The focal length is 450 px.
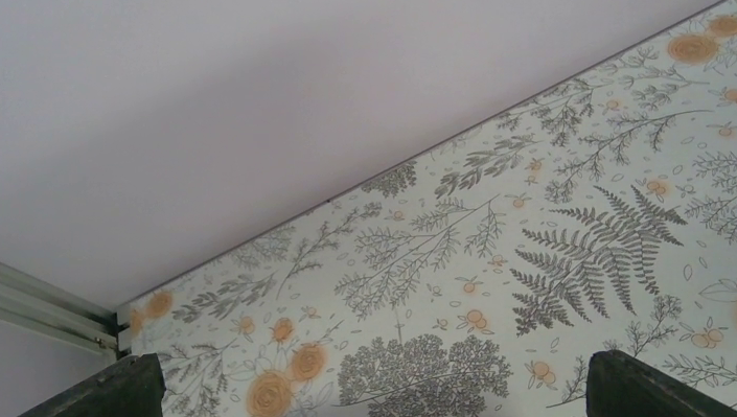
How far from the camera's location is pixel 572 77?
1.483 feet

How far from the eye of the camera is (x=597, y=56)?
1.473 ft

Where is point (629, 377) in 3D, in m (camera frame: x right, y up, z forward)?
(0.046, -0.030, 0.079)

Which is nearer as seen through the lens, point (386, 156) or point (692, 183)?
point (692, 183)

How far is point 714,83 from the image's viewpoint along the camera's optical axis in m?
0.40

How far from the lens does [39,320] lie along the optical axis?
1.323 feet

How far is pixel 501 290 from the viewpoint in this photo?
35.7cm

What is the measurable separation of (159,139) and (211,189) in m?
0.07

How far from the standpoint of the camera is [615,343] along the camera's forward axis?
31.4 centimetres

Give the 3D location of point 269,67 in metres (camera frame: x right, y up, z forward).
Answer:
(-0.074, 0.105, 0.337)

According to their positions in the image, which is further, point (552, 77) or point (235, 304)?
point (552, 77)

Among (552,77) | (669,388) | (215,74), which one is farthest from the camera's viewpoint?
(552,77)

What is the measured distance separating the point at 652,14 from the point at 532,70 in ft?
0.42

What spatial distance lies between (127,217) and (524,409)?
0.35 metres

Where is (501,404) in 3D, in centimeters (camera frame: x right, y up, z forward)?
(9.3, -13.7, 31.3)

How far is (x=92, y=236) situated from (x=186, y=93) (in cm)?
16.9

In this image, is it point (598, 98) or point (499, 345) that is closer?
point (499, 345)

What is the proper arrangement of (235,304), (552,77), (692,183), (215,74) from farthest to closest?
1. (552,77)
2. (235,304)
3. (692,183)
4. (215,74)

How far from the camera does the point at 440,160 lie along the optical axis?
0.44 meters

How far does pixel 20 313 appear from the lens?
1.273ft

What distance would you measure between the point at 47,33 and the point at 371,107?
0.772 feet

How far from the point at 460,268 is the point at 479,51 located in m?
0.19

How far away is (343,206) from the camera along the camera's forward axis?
1.452ft
